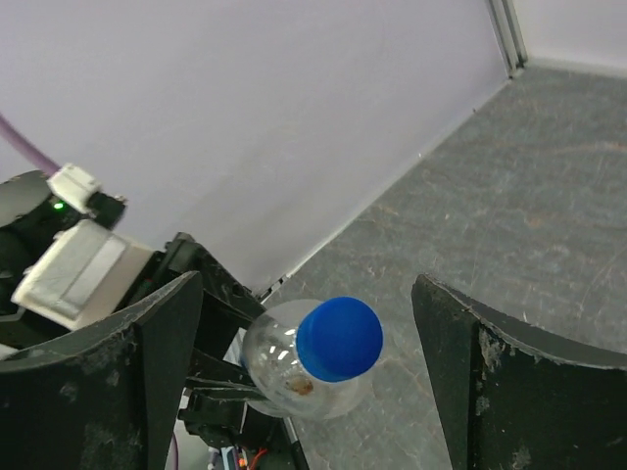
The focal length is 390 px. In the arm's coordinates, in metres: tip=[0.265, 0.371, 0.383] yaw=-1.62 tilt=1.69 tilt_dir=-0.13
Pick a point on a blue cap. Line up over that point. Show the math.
Blue cap: pixel (340, 335)
Going straight down, the gripper lands: below the picture
Offset right in the picture ~ 0.007 m
Offset up in the picture ~ -0.021 m (as if seen from straight overhead; perspective puts the point's pixel above the landing spot)
Picture right, in the arm's axes = (cos(yaw), sin(yaw)) = (cos(-1.62), sin(-1.62)) = (-0.049, -0.999)
Picture up, in the arm's axes = (-sin(yaw), cos(yaw)) = (0.999, -0.049)
Move = offset right * picture right + offset up * picture up = 0.007 * (-0.049, -0.999) + (-0.021) * (0.999, -0.049) = (-0.021, -0.006) m
New position = tip + move = (0.265, 0.371) + (-0.021, -0.006) = (0.244, 0.365) m
Distance to move = sqrt((-0.021)**2 + (-0.006)**2) = 0.022 m
Lined up already (within 0.02 m)? 0.022 >= 0.02, so no
